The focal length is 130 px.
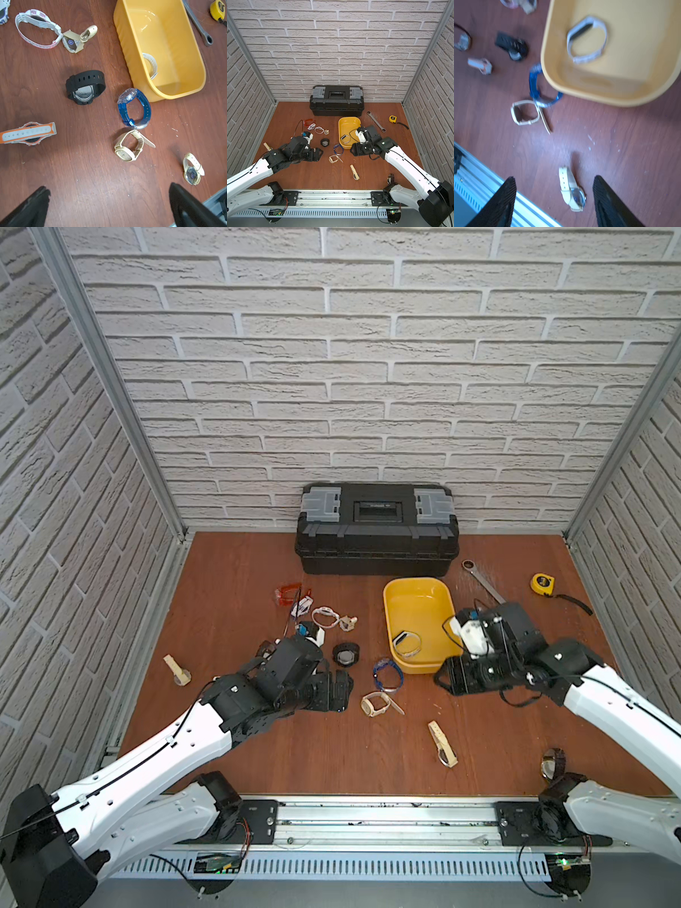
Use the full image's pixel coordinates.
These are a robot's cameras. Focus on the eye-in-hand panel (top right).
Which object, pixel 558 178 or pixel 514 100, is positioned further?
pixel 514 100

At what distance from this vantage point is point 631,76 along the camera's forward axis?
0.676 ft

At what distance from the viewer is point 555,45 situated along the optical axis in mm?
204

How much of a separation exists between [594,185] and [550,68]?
0.161 metres

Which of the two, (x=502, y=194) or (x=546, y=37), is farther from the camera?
(x=546, y=37)

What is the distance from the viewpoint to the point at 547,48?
0.187 meters

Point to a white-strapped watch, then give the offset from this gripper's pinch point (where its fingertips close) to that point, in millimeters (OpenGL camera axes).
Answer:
(582,30), offset (32, 181, -122)

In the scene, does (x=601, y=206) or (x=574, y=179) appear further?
(x=574, y=179)

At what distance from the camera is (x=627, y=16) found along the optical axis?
0.203 meters

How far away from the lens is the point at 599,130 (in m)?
0.225

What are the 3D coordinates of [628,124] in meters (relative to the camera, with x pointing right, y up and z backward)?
(0.095, -0.016, -0.212)

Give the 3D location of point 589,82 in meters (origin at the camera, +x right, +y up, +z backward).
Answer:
(0.037, 0.051, -0.226)

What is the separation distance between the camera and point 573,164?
0.795 feet

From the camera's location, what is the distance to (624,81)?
209 millimetres

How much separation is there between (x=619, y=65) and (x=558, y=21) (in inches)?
4.60

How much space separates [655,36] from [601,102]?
0.376 feet

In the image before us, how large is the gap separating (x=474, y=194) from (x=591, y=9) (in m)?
0.487

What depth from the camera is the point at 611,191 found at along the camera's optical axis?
0.080m
